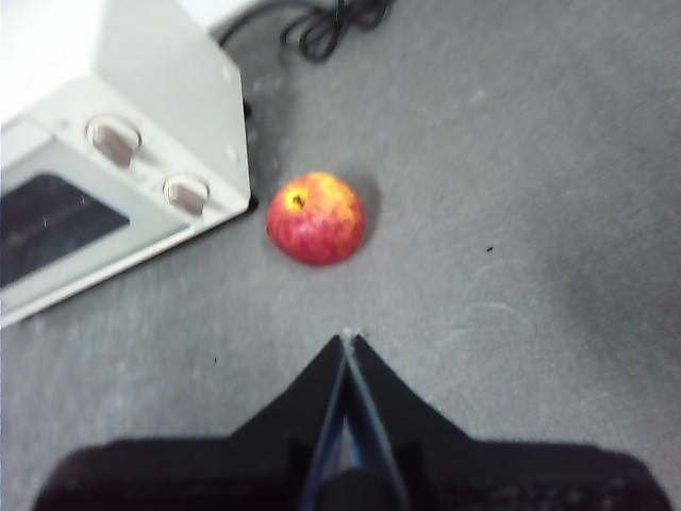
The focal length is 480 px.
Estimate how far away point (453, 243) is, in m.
0.36
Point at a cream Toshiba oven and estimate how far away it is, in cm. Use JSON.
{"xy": [123, 137], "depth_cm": 34.9}
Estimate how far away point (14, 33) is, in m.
0.40
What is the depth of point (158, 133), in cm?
35.5
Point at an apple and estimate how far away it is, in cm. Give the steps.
Location: (315, 213)
Edge pixels: (283, 186), (350, 253)
Apparent span = sqrt((350 - 283)^2 + (253 - 186)^2) = 95 px
Actual span: about 7.6 cm
Distance = focal length * actual span / apparent span = 480 * 7.6 / 95 = 38.4 cm
